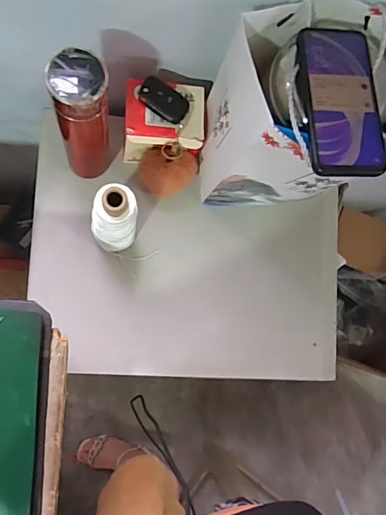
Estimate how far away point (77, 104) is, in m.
0.510
